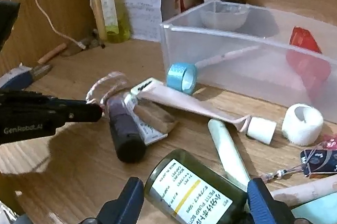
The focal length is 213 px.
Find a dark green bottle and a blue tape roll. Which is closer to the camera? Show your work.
Dark green bottle: at (195, 194), depth ≈ 10.9 cm
Blue tape roll: at (183, 76), depth ≈ 22.2 cm
Depths: 10.9 < 22.2
Answer: dark green bottle
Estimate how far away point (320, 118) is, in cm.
17.7
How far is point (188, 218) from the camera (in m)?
0.107
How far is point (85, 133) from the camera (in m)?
0.212
